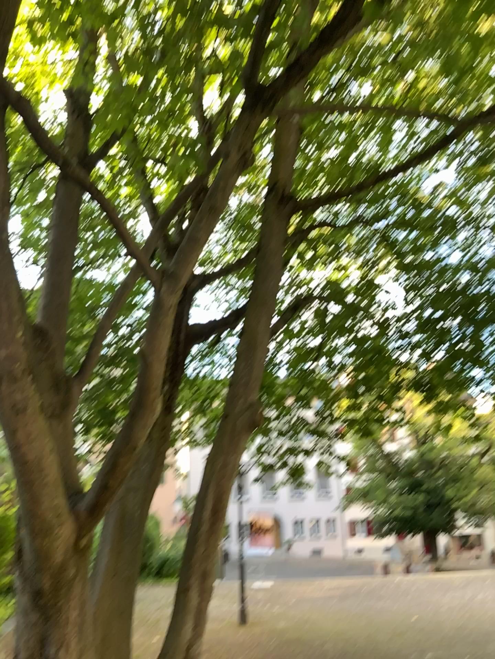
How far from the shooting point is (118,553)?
11.6ft

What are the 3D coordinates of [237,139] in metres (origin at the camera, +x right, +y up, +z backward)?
(-0.05, 0.91, -2.72)

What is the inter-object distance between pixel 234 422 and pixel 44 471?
1.35 metres

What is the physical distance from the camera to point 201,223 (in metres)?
2.77

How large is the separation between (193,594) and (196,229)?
2405mm

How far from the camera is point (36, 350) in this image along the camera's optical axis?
271 cm

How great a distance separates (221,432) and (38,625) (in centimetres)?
157

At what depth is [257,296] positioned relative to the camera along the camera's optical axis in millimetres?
3979

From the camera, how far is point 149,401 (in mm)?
2871

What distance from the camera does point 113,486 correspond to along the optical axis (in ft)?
10.1

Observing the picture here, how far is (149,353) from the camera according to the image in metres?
2.84

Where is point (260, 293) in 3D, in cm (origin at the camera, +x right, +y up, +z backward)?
(10, 21, -398)

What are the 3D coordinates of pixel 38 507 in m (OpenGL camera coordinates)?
(-1.12, -1.00, -2.97)

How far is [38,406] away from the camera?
270 centimetres

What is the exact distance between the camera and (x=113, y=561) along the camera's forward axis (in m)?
3.48
